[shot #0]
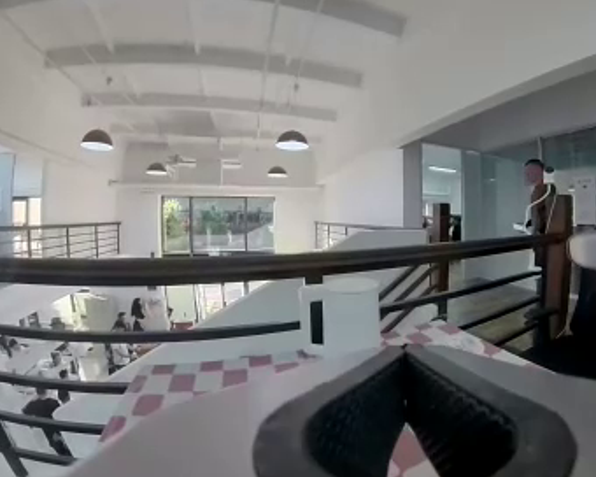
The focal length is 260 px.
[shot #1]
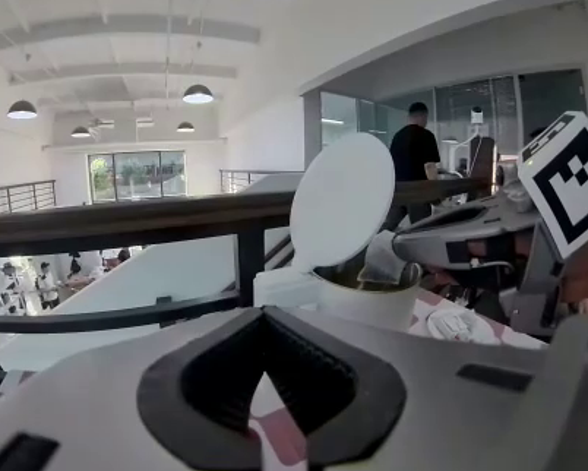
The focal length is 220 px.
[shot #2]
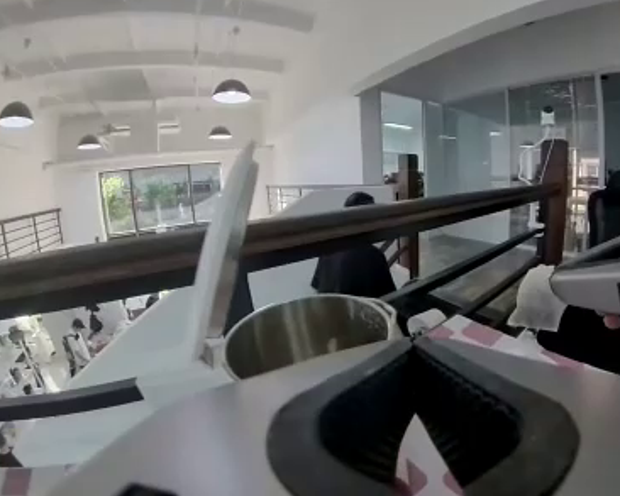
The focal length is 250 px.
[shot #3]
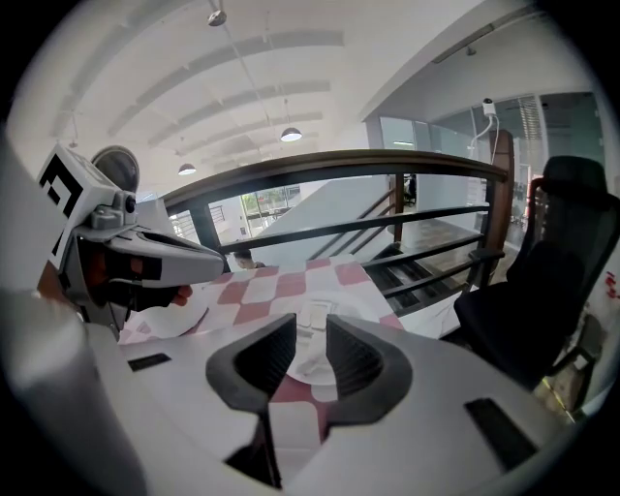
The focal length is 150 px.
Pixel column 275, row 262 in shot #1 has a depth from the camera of 2.29 m.
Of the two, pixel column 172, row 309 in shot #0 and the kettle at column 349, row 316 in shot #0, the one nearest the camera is the kettle at column 349, row 316 in shot #0.
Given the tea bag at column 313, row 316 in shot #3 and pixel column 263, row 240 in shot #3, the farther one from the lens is pixel column 263, row 240 in shot #3.
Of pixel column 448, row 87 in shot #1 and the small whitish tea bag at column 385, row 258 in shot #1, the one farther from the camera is pixel column 448, row 87 in shot #1.
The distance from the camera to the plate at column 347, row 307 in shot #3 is 0.21 m.
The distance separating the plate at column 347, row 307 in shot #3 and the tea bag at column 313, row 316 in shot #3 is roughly 0.05 m.
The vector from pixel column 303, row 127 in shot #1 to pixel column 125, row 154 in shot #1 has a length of 4.58 m.
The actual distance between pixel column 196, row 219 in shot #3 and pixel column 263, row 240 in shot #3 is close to 0.24 m.
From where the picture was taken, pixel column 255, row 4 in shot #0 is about 2.75 m away.
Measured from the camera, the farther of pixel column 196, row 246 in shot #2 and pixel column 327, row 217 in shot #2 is pixel column 327, row 217 in shot #2.
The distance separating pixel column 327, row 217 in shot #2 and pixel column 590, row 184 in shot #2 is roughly 3.41 m.
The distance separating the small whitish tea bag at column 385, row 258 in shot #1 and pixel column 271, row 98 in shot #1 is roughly 4.08 m.
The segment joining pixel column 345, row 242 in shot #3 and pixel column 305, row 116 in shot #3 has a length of 4.68 m.
